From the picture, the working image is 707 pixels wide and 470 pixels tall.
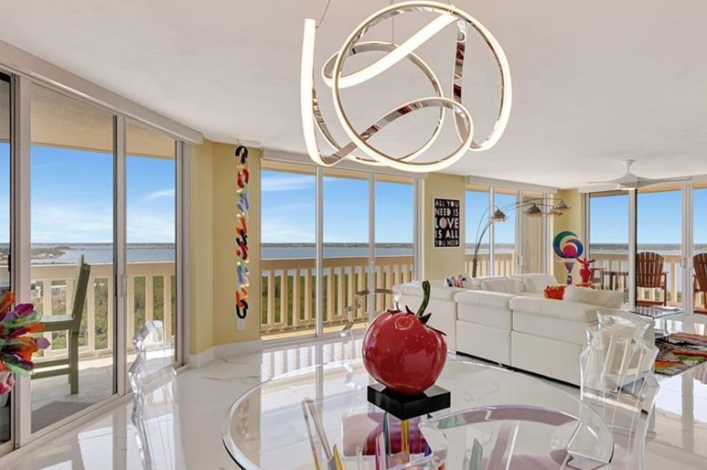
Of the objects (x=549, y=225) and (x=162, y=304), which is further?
(x=549, y=225)

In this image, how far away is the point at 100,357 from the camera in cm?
345

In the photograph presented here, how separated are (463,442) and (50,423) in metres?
2.79

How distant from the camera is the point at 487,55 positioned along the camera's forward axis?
248 centimetres

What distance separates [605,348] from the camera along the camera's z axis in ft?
6.59

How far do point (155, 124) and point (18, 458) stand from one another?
2.46 m

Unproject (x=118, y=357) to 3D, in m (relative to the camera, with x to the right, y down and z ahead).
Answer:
(-1.82, 0.95, 3.58)

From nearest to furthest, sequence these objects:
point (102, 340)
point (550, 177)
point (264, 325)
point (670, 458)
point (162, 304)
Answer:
point (670, 458) < point (102, 340) < point (162, 304) < point (264, 325) < point (550, 177)

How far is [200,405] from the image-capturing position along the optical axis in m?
3.48

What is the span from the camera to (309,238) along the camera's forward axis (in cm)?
569

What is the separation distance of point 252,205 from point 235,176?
379mm

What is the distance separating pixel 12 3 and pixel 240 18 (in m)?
0.97

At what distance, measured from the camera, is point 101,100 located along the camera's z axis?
10.4 feet

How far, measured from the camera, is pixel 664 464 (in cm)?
247

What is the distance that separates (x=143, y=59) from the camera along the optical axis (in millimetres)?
2655

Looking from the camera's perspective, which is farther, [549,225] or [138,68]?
[549,225]

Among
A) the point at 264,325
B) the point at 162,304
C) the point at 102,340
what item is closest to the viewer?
the point at 102,340

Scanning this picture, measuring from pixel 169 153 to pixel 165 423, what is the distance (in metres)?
3.27

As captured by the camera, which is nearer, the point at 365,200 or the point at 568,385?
the point at 568,385

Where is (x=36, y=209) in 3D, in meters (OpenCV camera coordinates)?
(-1.98, -0.16, 2.91)

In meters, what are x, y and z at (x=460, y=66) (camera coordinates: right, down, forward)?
(0.37, -0.58, 1.53)

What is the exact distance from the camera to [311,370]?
2.34 meters

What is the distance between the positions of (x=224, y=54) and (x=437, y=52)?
3.87 feet
